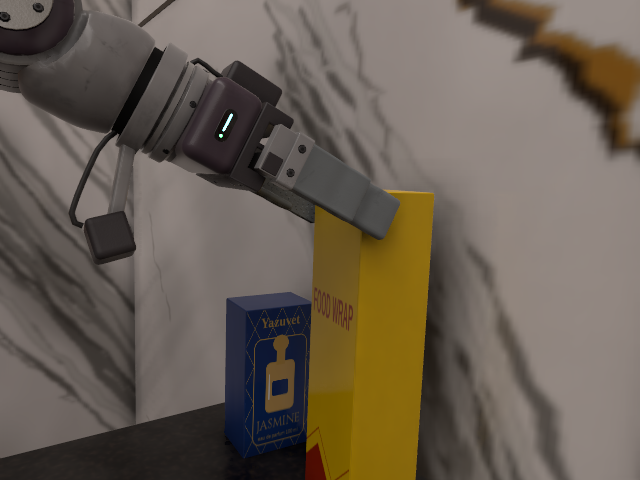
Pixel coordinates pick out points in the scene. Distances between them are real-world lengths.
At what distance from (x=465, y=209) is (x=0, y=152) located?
0.983 meters

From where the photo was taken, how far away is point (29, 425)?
107.9cm

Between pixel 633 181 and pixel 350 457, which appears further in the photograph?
pixel 350 457

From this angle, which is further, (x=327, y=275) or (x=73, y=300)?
(x=73, y=300)

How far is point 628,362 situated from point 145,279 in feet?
3.247

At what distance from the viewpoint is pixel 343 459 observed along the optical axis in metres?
0.358

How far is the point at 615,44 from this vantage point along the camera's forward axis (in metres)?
0.284

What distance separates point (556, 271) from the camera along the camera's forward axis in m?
0.319

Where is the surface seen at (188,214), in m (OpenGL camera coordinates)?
(-0.231, 0.045, -0.859)

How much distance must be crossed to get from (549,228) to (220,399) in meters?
0.609

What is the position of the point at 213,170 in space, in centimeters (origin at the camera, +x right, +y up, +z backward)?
(-6.0, 3.9, -27.5)

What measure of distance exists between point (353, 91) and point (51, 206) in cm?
83.9

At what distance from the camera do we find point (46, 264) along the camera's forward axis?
41.70 inches

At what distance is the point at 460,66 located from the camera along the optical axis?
0.374 m

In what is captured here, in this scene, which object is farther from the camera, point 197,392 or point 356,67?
point 197,392

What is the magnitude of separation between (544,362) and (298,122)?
1.190 ft

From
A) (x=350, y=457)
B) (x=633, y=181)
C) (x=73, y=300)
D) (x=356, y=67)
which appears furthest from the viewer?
(x=73, y=300)

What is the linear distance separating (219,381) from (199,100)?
1.939ft

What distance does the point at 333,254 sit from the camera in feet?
1.198

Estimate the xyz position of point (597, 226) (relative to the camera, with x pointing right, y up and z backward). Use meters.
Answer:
(0.168, 0.008, -0.297)

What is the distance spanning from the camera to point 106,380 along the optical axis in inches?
45.77

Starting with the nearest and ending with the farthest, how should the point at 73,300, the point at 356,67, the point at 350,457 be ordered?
1. the point at 350,457
2. the point at 356,67
3. the point at 73,300

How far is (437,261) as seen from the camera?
1.314 ft
